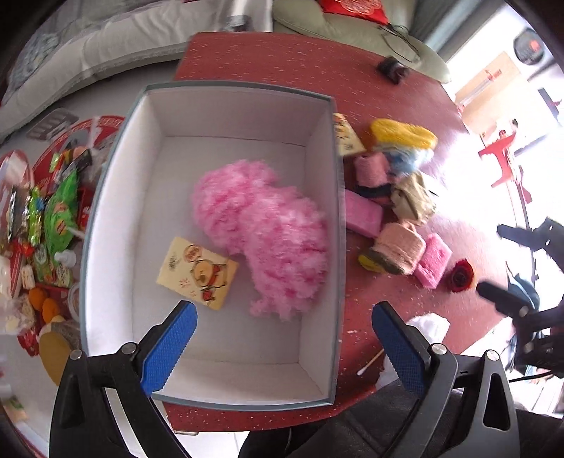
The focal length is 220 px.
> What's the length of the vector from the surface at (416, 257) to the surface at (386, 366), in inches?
5.5 in.
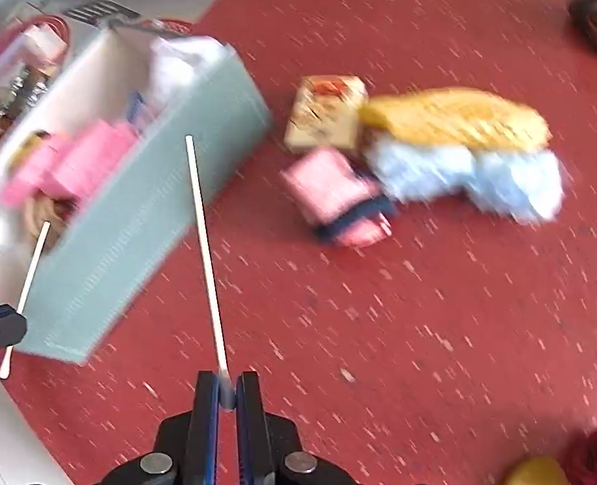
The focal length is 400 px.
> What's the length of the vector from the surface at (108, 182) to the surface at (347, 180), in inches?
6.2 in.
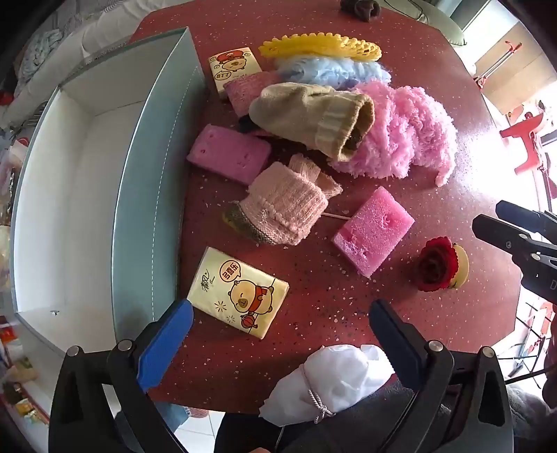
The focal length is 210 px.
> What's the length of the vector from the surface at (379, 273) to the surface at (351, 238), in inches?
1.6 in.
